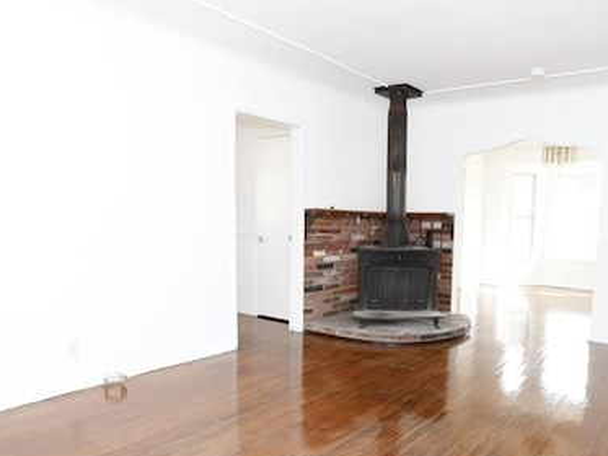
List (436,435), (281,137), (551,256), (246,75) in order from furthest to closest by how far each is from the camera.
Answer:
(551,256)
(281,137)
(246,75)
(436,435)

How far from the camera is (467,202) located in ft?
28.0

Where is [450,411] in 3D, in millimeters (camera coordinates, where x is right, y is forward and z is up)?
(945, 3112, -1178)

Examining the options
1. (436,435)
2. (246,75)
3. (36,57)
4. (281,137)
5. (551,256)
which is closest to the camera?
(436,435)

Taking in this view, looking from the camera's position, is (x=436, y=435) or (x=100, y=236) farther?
(x=100, y=236)

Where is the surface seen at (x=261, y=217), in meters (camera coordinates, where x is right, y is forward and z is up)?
(-0.46, 6.00, 0.11)

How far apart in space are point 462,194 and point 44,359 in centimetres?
480

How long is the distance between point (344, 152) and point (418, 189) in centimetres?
117

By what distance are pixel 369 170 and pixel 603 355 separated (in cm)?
332

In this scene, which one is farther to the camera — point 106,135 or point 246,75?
point 246,75

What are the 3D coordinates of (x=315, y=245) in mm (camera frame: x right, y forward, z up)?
(141, 5499, -193)

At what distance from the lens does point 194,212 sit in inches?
170

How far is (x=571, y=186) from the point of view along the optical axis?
871cm

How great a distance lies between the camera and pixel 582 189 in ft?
28.2

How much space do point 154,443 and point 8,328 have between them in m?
1.25

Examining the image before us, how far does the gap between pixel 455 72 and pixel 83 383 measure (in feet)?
13.2

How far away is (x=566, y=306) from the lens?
6742 mm

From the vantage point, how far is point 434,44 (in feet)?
13.2

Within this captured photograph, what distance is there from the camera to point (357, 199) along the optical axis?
20.0 ft

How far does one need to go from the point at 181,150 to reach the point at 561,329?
4.37m

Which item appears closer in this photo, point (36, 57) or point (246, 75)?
point (36, 57)

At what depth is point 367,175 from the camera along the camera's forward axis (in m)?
6.25

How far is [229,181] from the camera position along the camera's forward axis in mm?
4566
